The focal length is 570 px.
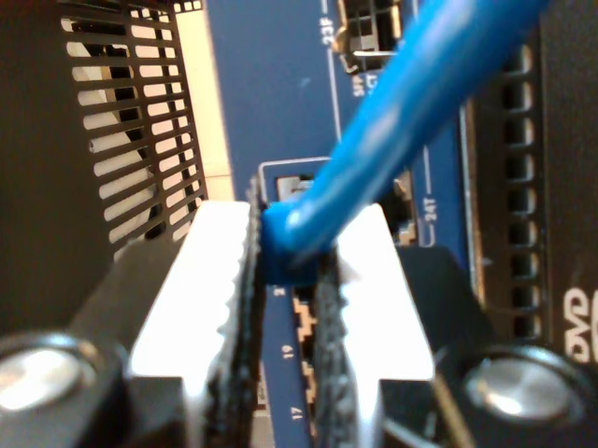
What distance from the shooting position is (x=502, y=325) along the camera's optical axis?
0.10 m

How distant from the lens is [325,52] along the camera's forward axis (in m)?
0.11

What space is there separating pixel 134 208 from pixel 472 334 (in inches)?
15.59

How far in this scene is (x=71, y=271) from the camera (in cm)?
35.3

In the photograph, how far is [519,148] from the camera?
0.10 meters

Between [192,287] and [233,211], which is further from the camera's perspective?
[233,211]

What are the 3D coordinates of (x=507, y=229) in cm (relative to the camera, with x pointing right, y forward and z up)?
(3.6, 10.1, -0.1)

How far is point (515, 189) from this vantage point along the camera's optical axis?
98mm

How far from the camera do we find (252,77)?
113 millimetres

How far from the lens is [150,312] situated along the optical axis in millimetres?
75

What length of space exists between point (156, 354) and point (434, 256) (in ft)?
0.15

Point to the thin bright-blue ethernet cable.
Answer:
(403, 112)

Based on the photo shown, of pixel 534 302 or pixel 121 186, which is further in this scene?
pixel 121 186

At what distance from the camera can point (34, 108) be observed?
32.7 centimetres

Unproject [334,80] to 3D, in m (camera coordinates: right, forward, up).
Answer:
(0.006, 0.111, 0.028)

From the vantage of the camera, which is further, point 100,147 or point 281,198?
point 100,147

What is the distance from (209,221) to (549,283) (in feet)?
0.20

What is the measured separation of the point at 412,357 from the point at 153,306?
3.4 cm
